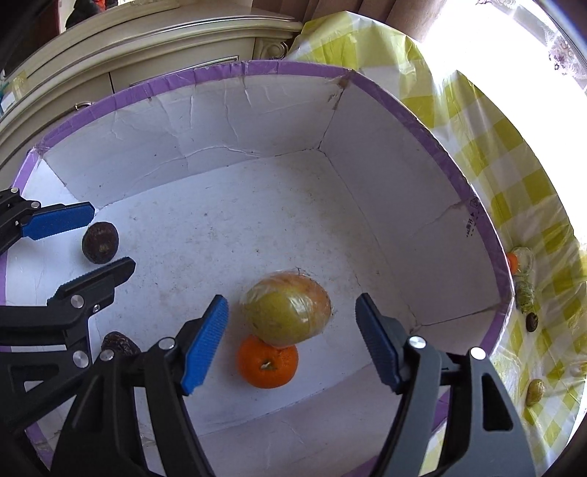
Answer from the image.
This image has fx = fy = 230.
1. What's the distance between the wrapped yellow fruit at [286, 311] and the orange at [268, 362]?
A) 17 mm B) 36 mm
B
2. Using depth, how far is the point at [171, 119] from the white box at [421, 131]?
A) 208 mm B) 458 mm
A
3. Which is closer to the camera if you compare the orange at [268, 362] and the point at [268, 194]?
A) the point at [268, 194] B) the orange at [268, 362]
B
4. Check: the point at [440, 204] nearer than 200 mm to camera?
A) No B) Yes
B
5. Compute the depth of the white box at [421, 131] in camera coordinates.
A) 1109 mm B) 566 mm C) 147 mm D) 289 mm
C
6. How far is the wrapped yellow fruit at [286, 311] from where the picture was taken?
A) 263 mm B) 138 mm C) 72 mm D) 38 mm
B
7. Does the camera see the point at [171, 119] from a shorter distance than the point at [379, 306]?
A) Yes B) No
A
